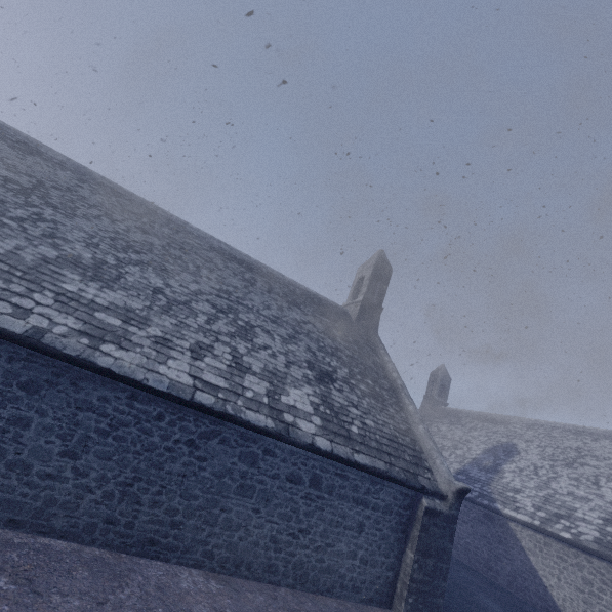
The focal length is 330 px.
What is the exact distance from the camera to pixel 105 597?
4822mm

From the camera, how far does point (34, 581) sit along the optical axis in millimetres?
4598

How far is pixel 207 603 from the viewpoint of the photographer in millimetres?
5584

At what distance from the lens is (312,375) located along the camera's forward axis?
10030 millimetres

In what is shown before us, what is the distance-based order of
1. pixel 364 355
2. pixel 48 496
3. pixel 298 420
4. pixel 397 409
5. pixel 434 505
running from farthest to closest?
pixel 364 355, pixel 397 409, pixel 434 505, pixel 298 420, pixel 48 496

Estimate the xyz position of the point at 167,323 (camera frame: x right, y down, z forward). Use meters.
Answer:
(-3.47, 0.45, 8.25)

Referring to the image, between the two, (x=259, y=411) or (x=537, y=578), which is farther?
(x=537, y=578)

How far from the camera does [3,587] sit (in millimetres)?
4297

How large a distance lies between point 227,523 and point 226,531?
15 cm

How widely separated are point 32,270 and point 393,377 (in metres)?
11.6

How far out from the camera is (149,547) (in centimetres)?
623

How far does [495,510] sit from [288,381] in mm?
14175

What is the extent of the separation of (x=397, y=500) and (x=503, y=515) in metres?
11.0

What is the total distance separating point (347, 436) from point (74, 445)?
6.03 m

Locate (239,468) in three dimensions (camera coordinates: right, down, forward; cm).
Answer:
(-144, 354, 713)

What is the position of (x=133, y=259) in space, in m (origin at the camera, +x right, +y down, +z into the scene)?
(-5.01, -1.33, 9.57)

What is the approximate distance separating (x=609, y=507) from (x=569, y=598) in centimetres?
407

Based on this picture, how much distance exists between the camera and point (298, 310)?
13.2 meters

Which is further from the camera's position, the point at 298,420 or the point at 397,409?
the point at 397,409

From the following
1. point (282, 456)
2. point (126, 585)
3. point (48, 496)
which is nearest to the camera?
point (126, 585)

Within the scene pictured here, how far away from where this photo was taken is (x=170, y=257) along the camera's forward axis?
1087cm

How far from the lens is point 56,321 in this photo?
256 inches

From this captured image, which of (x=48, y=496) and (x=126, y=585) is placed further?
(x=48, y=496)
